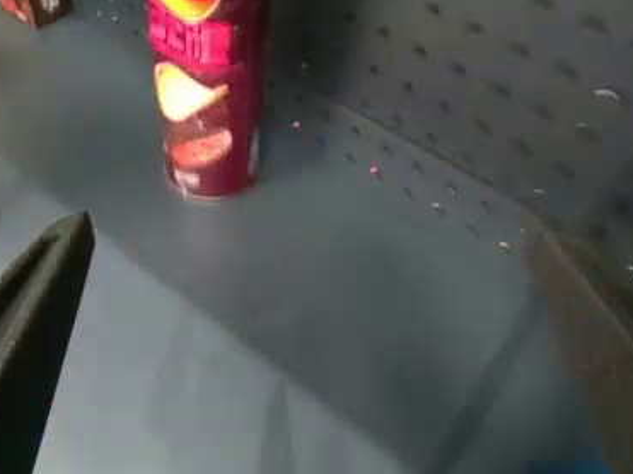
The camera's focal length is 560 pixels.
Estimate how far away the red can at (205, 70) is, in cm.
32.8
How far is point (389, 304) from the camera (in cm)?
37.3
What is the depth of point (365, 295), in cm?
37.5
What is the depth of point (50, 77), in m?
0.453
